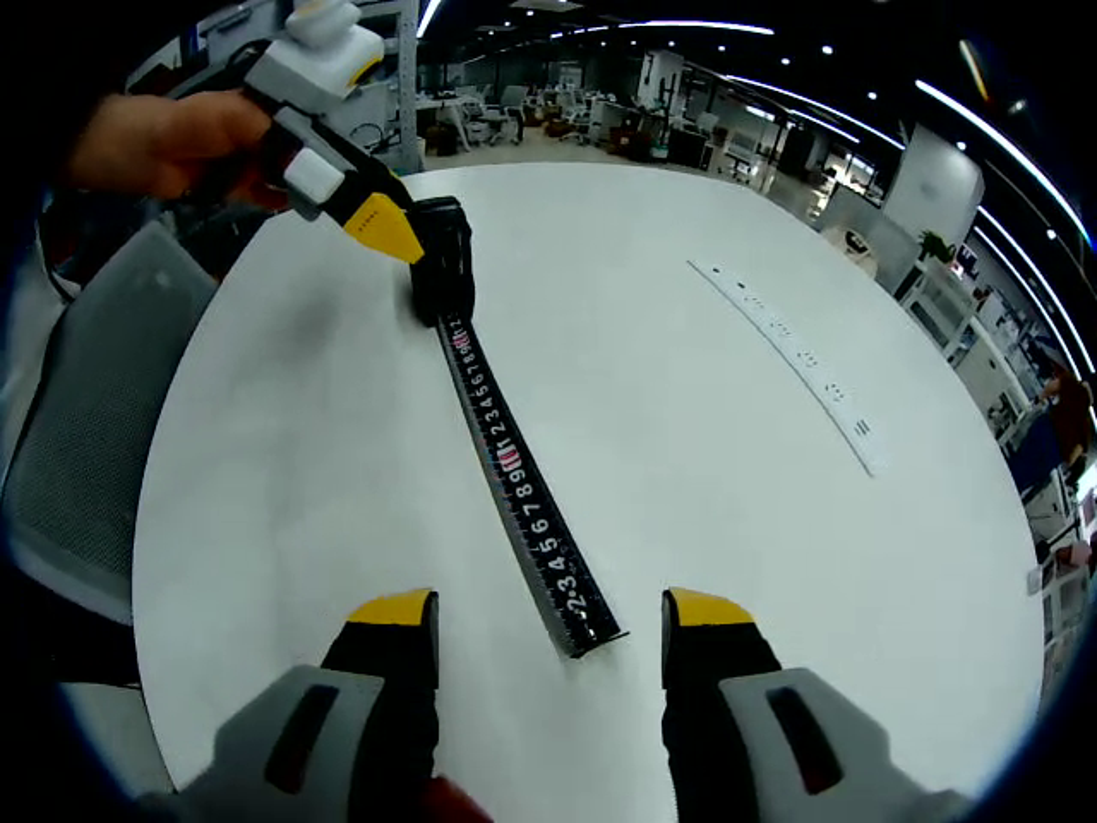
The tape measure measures 1.0 in across.
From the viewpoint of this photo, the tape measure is 5.5 in away.
